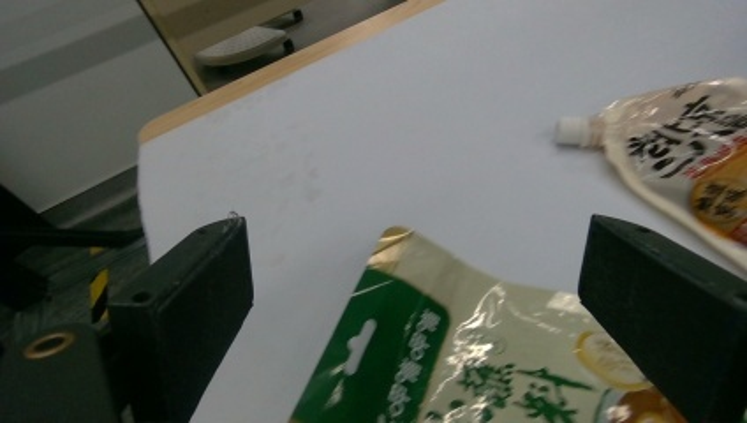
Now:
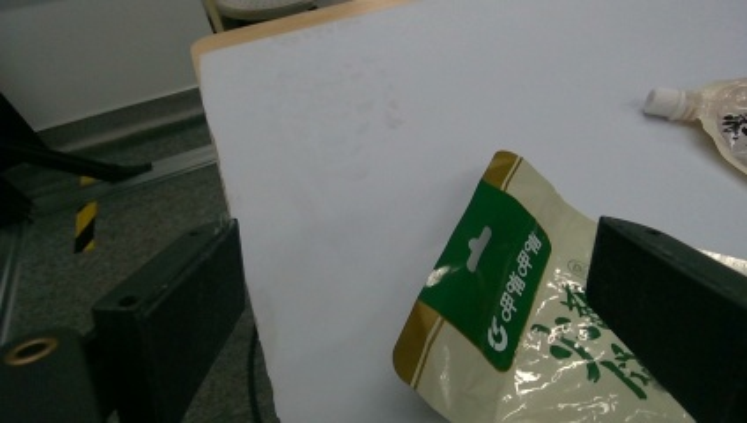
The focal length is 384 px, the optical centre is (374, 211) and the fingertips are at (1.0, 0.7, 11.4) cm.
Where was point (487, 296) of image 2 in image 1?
[371, 396]
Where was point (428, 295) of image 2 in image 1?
[302, 411]
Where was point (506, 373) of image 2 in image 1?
out of view
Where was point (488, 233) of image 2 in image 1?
[372, 326]
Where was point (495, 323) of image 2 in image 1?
[384, 420]
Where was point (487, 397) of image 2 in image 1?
out of view
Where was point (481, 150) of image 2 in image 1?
[384, 218]
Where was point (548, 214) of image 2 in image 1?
[446, 283]
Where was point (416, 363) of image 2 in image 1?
out of view
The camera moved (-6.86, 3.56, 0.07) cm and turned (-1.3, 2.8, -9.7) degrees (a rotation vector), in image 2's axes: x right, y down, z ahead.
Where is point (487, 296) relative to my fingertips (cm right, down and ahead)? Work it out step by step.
Same point in image 1: (371, 396)
Lens distortion: small
With the camera's turn undone = (371, 396) rotated by (1.3, -2.8, 9.7) degrees = (322, 381)
Shift in x = 322 - 487 = -165 px
Pixels from centre = 322 - 374 = -52 px
Depth = (focal length · move right - pixels from centre · move ahead) / shift = (384 · (-6.86) - (-52) · 0.07) / (-165) = (-2634.24 - (-3.64)) / (-165) = -2630.6 / (-165) = 15.9 cm
Right of the camera = (x - centre x) · depth / focal length = (487 - 374) · 15.9 / 384 = 4.7 cm
Down from the camera = (y - centre y) · depth / focal length = (296 - 211) · 15.9 / 384 = 3.5 cm
Offset = (right, down, depth) - fingertips = (4.7, 3.5, 15.9) - (1.0, 0.7, 11.4) = (3.7, 2.8, 4.5) cm
Between the fingers? no
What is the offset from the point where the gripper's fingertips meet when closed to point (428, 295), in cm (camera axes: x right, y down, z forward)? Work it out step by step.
Same point in image 1: (302, 411)
Lens distortion: small
With the camera's turn undone = (302, 411) rotated by (1.3, -2.8, 9.7) degrees = (251, 386)
Shift in x = 251 - 428 = -177 px
Pixels from centre = 251 - 374 = -123 px
Depth = (focal length · move right - pixels from centre · move ahead) / shift = (384 · (-6.86) - (-123) · 0.07) / (-177) = (-2634.24 - (-8.61)) / (-177) = -2625.63 / (-177) = 14.8 cm
Right of the camera = (x - centre x) · depth / focal length = (428 - 374) · 14.8 / 384 = 2.1 cm
Down from the camera = (y - centre y) · depth / focal length = (295 - 211) · 14.8 / 384 = 3.2 cm
Offset = (right, down, depth) - fingertips = (2.1, 3.2, 14.8) - (1.0, 0.7, 11.4) = (1.1, 2.5, 3.4) cm
Between the fingers? no
